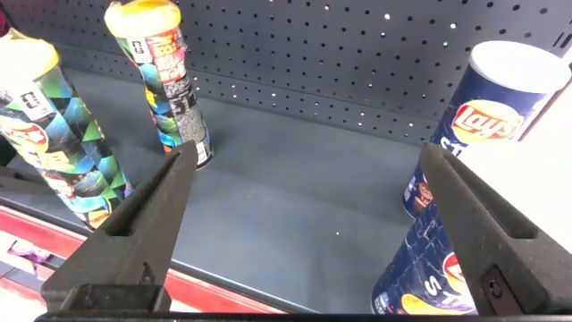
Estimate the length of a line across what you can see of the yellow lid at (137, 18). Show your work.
Real size ≈ 6.5 cm
Opposite edges: (104, 20), (179, 16)
Size in the image = √((179 - 104)² + (20 - 16)²) = 75 px
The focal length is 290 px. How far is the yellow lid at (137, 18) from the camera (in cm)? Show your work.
Distance = focal length · real size / size in the image = 290 · 6.5 / 75 = 25.1 cm
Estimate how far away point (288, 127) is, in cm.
48.9
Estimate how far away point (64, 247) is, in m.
0.35
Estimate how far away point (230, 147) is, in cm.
45.1
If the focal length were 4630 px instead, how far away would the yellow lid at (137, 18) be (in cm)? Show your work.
Distance = focal length · real size / size in the image = 4630 · 6.5 / 75 = 401.3 cm
